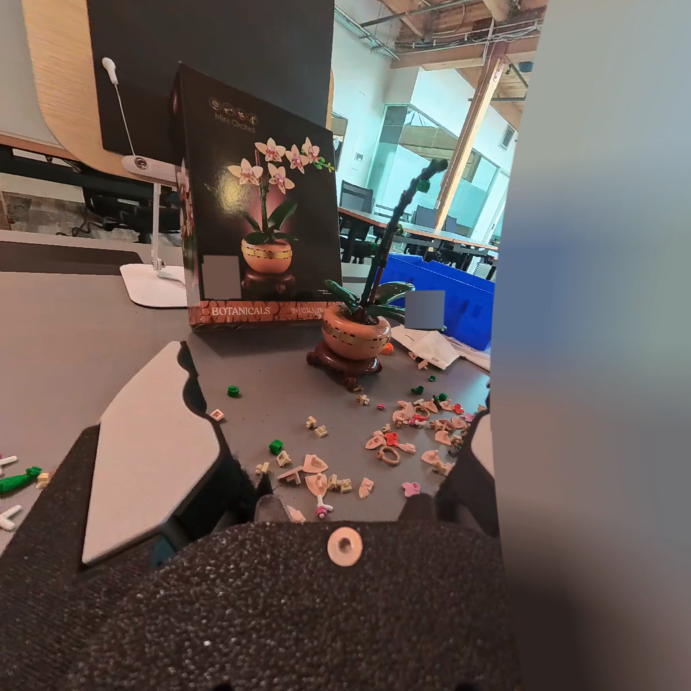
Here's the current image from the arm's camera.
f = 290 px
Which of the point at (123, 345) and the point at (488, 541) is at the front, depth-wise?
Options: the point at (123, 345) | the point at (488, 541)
the point at (488, 541)
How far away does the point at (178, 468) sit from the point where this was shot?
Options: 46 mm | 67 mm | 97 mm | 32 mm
67 mm
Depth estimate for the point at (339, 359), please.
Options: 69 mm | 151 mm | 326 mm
326 mm
